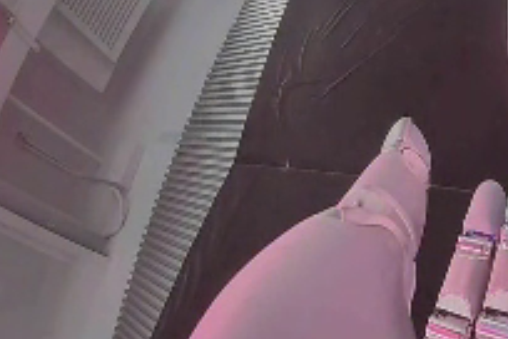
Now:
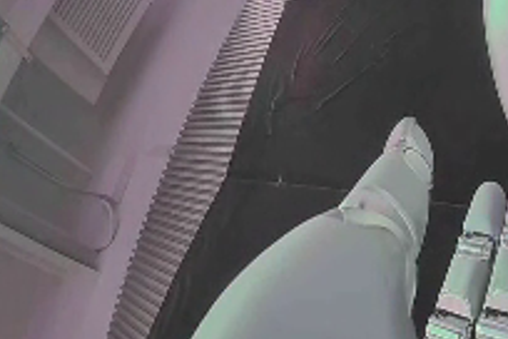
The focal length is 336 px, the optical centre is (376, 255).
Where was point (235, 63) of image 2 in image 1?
[243, 49]
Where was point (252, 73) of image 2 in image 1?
[260, 58]
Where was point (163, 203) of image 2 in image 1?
[171, 188]
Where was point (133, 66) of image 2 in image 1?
[140, 53]
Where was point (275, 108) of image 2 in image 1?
[282, 93]
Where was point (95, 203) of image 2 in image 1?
[105, 189]
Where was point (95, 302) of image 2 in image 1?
[106, 288]
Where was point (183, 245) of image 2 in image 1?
[191, 230]
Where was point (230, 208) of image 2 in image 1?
[238, 192]
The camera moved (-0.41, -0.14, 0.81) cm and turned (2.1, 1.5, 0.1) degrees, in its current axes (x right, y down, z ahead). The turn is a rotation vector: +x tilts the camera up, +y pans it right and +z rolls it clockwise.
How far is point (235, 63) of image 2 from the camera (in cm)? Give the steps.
In image 1: (243, 49)
Lens distortion: too large to triangulate
Depth by eye ≈ 147.3 cm
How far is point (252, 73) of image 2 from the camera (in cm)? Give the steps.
In image 1: (260, 58)
Lens distortion: too large to triangulate
Depth by eye ≈ 137.2 cm
